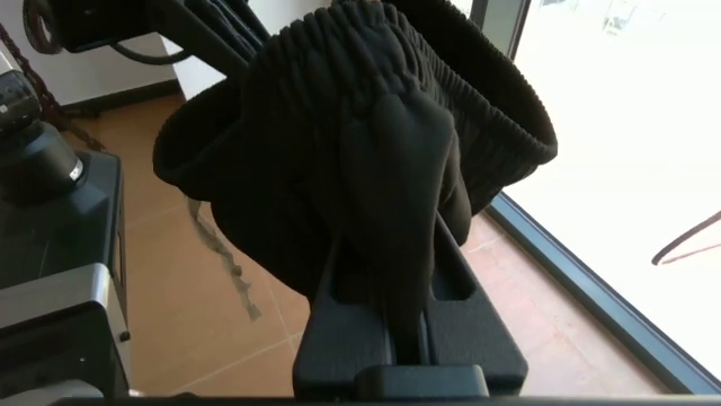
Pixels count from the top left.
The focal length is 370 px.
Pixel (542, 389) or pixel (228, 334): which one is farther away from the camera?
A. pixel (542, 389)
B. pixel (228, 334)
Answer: B
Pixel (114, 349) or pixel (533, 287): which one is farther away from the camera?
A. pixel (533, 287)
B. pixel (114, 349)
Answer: A
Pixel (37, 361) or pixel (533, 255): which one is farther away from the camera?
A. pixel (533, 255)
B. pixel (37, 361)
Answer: A
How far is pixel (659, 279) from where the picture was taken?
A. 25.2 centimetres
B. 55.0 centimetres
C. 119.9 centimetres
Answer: C
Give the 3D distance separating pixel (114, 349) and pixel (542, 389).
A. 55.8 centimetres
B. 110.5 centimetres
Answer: B
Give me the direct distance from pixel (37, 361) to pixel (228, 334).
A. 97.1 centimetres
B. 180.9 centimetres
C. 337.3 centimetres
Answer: A
